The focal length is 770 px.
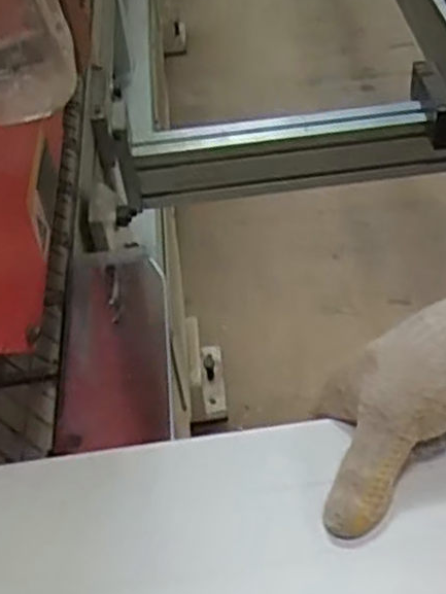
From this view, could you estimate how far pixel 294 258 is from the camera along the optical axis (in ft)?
6.282

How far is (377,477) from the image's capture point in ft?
1.248

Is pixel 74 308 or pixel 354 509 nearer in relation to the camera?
pixel 354 509

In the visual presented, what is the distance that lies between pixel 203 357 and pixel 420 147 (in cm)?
88.7

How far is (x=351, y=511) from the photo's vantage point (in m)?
0.380

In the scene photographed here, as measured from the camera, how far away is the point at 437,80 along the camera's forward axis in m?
0.853

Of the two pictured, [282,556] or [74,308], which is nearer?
[282,556]

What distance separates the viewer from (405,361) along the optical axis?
384 millimetres

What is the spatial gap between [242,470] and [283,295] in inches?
58.62

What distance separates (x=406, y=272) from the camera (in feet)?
6.361

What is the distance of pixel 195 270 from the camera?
1830mm

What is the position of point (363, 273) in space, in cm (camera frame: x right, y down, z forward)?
(35.7, -6.2, 194.3)

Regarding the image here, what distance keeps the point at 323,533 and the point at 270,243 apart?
1.539 metres

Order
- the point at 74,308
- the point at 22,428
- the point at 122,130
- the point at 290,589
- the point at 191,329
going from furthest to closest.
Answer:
1. the point at 191,329
2. the point at 122,130
3. the point at 74,308
4. the point at 22,428
5. the point at 290,589

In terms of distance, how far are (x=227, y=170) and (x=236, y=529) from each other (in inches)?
21.74

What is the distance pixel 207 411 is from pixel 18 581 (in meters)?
1.218

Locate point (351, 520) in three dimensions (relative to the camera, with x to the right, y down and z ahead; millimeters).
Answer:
(62, 107, 378)

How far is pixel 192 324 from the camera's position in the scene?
5.408ft

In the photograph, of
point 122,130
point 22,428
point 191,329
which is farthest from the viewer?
point 191,329

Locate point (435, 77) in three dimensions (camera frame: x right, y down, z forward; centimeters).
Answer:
(24.4, -25.2, 85.5)

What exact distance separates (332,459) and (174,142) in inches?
21.13

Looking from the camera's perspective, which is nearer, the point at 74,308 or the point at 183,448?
the point at 183,448

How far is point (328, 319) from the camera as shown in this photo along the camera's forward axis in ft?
6.217
